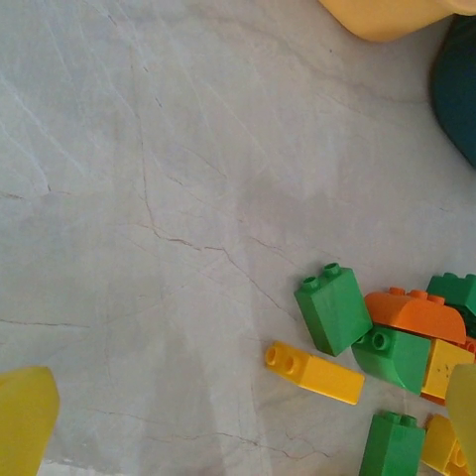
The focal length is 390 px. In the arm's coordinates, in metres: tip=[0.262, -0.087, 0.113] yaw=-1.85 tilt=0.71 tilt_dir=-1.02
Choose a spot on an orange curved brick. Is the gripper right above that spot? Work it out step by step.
Orange curved brick: pixel (417, 312)
Where the gripper would land: (143, 326)
Error right in the image ≈ 0.141 m
Error up in the image ≈ 0.000 m
Image right, in the arm's axes = (cos(yaw), sin(yaw)) = (cos(-1.85), sin(-1.85)) = (-0.276, -0.961)
Image up, in the arm's axes = (-sin(yaw), cos(yaw)) = (0.961, -0.276)
Move = error right × image right + error up × image up = 0.141 × (-0.276, -0.961) + 0.000 × (0.961, -0.276) = (-0.039, -0.136) m
Goal = tip + move = (0.262, -0.087) + (-0.039, -0.136) = (0.223, -0.223) m
Length of the move = √((-0.039)² + (-0.136)²) = 0.141 m
Lined up (within 0.02 m)? 0.141 ≥ 0.02, so no
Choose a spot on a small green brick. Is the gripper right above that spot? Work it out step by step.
Small green brick: pixel (329, 297)
Where the gripper would land: (143, 326)
Error right in the image ≈ 0.093 m
Error up in the image ≈ 0.009 m
Image right, in the arm's axes = (cos(yaw), sin(yaw)) = (cos(-1.85), sin(-1.85)) = (-0.276, -0.961)
Image up, in the arm's axes = (-sin(yaw), cos(yaw)) = (0.961, -0.276)
Move = error right × image right + error up × image up = 0.093 × (-0.276, -0.961) + 0.009 × (0.961, -0.276) = (-0.017, -0.092) m
Goal = tip + move = (0.262, -0.087) + (-0.017, -0.092) = (0.245, -0.179) m
Length of the move = √((-0.017)² + (-0.092)²) = 0.094 m
Lined up (within 0.02 m)? 0.094 ≥ 0.02, so no
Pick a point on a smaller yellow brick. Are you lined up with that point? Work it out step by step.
Smaller yellow brick: pixel (442, 453)
Where the gripper would land: (143, 326)
Error right in the image ≈ 0.182 m
Error up in the image ≈ -0.094 m
Image right, in the arm's axes = (cos(yaw), sin(yaw)) = (cos(-1.85), sin(-1.85)) = (-0.276, -0.961)
Image up, in the arm's axes = (-sin(yaw), cos(yaw)) = (0.961, -0.276)
Move = error right × image right + error up × image up = 0.182 × (-0.276, -0.961) + (-0.094) × (0.961, -0.276) = (-0.141, -0.149) m
Goal = tip + move = (0.262, -0.087) + (-0.141, -0.149) = (0.121, -0.236) m
Length of the move = √((-0.141)² + (-0.149)²) = 0.205 m
Lined up (within 0.02 m)? 0.205 ≥ 0.02, so no
